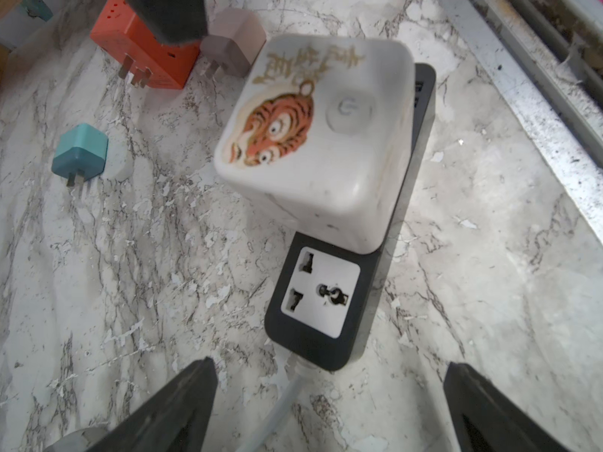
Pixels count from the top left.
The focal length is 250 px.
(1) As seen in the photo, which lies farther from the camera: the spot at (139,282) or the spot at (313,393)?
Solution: The spot at (139,282).
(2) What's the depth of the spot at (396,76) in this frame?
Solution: 7.7 cm.
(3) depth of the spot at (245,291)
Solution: 18.2 cm.
